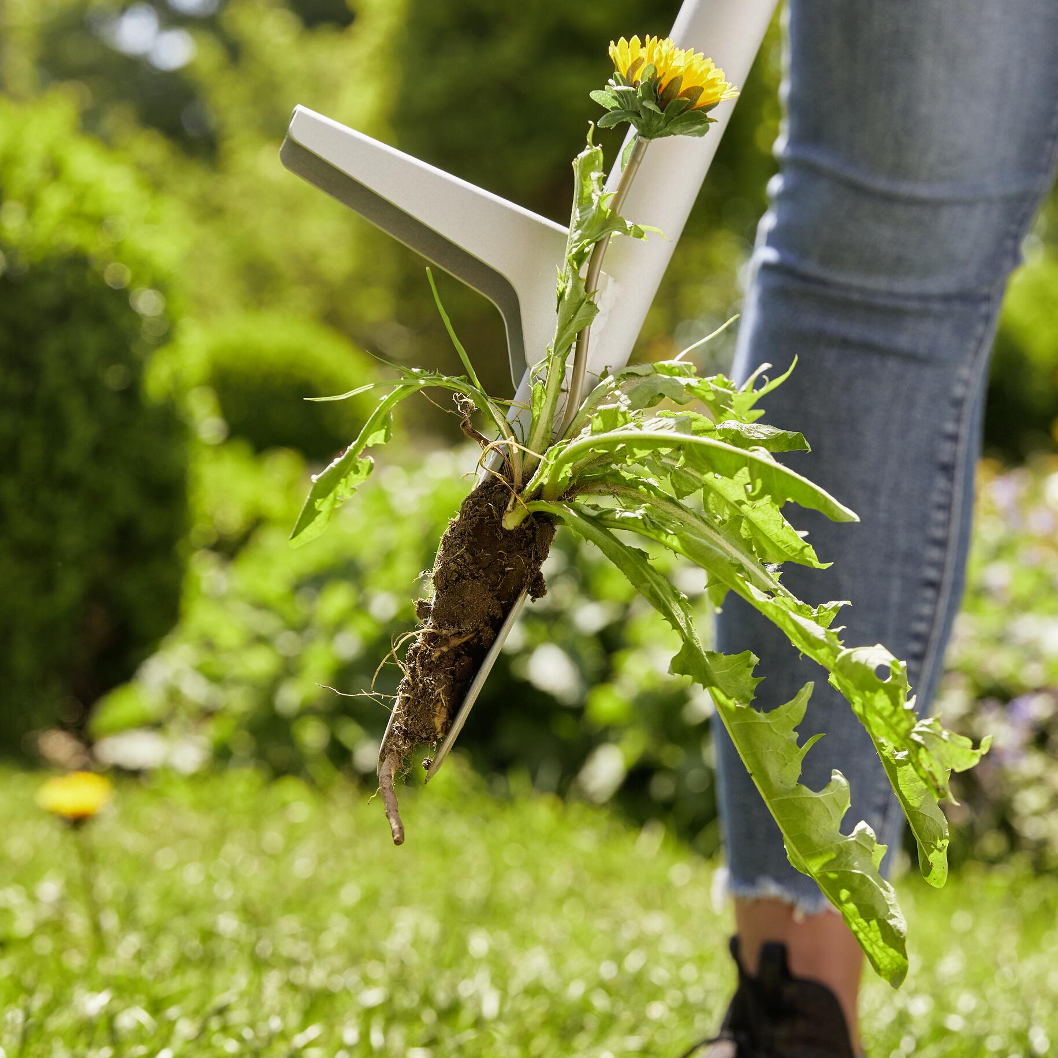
Tip to tip, the clump of soil measures about 138 mm.
The span of the serrated leaf at column 774, row 763 along its longest direction is 211 mm.
